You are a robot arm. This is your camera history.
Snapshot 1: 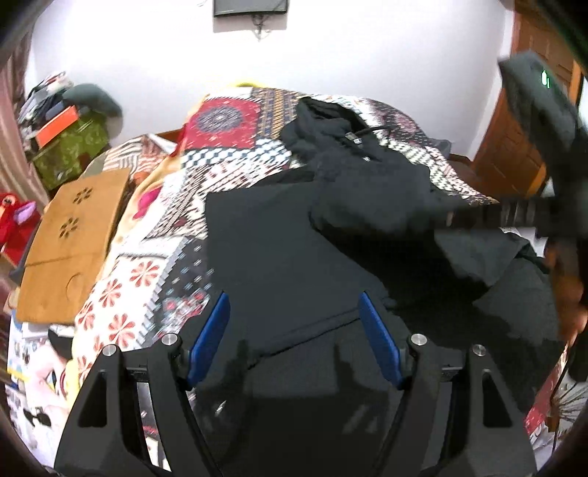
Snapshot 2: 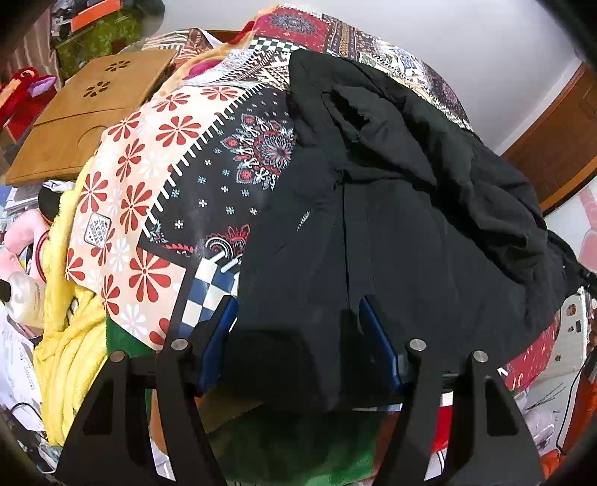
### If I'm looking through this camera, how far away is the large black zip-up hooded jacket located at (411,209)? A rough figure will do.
7 in

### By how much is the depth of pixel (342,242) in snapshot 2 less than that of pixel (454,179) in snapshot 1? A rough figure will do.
14 in

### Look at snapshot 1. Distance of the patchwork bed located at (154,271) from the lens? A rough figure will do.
9 in

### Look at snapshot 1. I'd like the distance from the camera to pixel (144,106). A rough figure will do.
40 in

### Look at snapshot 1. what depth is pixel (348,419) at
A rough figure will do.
5 in

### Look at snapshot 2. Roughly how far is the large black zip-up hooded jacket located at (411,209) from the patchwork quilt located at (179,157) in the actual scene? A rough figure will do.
8 in

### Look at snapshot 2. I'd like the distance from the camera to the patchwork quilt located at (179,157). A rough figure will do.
6 in

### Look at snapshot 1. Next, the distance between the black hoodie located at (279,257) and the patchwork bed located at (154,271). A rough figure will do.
6 in

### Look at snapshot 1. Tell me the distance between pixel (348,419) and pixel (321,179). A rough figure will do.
12 in

